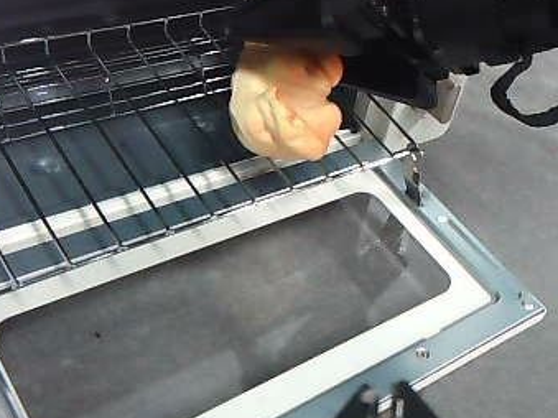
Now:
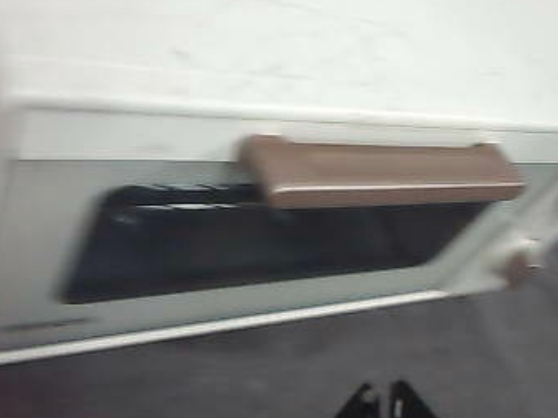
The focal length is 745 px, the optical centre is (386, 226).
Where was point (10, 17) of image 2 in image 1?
out of view
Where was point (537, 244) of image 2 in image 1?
hidden
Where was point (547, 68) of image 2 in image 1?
out of view
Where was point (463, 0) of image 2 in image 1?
out of view
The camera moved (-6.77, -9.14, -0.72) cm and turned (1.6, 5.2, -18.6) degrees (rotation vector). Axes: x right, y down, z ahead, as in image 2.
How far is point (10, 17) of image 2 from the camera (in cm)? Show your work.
Same point in image 1: out of view, so can't triangulate
Estimated depth ≈ 22.1 cm
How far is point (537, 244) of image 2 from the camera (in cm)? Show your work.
Same point in image 1: hidden, so can't triangulate
Estimated depth ≈ 48.6 cm
